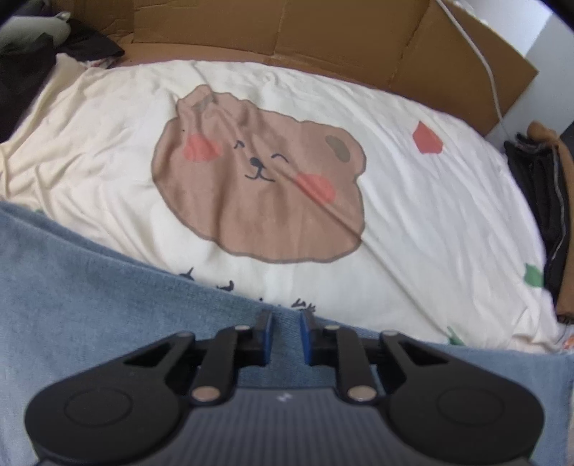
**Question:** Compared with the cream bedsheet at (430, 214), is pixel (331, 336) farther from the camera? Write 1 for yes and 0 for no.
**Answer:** 0

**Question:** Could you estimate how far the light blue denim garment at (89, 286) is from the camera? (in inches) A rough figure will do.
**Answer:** The depth is 6 inches.

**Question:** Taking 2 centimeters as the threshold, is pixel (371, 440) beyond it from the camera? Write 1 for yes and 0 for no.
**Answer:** 1

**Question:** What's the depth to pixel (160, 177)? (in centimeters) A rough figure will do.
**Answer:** About 21 centimeters from the camera.

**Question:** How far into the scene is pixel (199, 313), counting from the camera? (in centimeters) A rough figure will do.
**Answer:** Pixel (199, 313) sits about 15 centimeters away.

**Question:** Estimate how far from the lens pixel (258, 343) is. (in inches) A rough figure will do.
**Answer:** Roughly 4 inches from the viewpoint.

